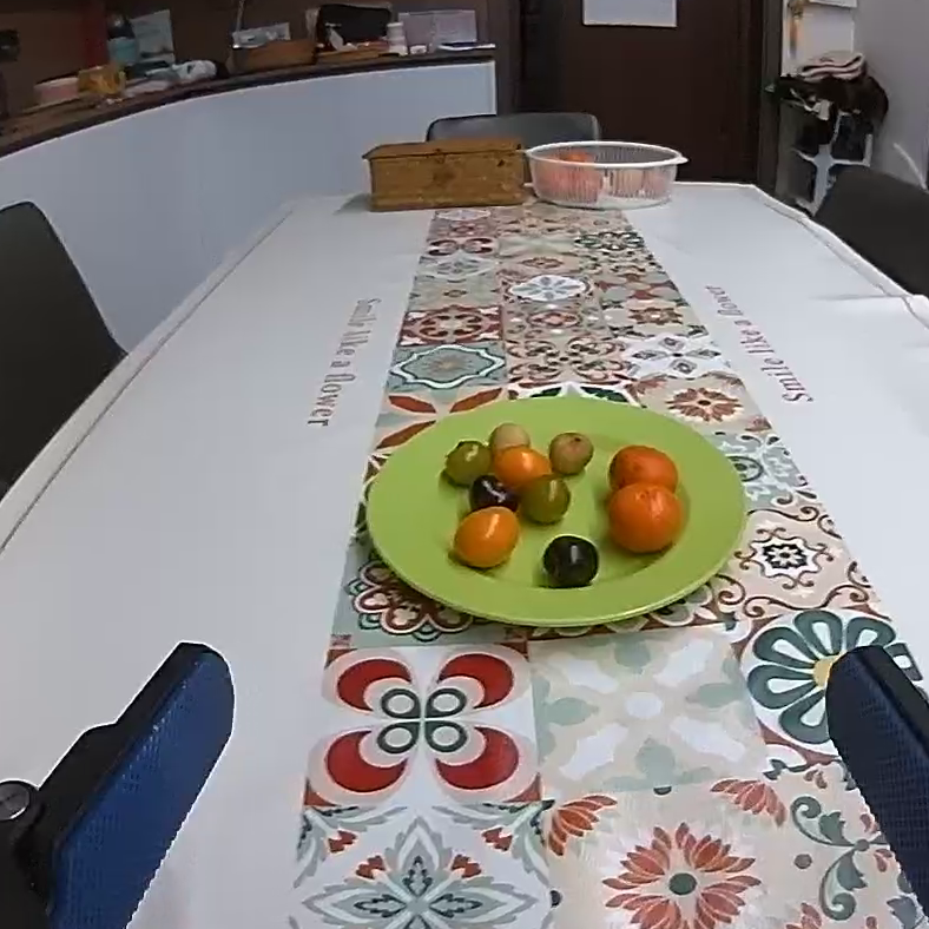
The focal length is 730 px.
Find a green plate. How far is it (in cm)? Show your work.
Position in the image: (416, 513)
Opposite edges: (367, 511), (744, 511)
Span in the image = 744 − 367 = 377 px
True span ≈ 21.4 cm
Distance from the camera = focal length × true span / span in the image = 730 × 21.4 / 377 = 41.4 cm
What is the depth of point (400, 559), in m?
0.37
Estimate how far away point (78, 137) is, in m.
1.20
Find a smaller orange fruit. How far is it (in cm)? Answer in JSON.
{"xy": [488, 534], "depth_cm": 37.2}
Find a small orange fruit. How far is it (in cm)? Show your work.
Position in the image: (645, 513)
Opposite edges: (607, 518), (684, 518)
Span in the image = 684 − 607 = 77 px
True span ≈ 4.1 cm
Distance from the camera = focal length × true span / span in the image = 730 × 4.1 / 77 = 38.9 cm
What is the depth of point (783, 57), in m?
2.10
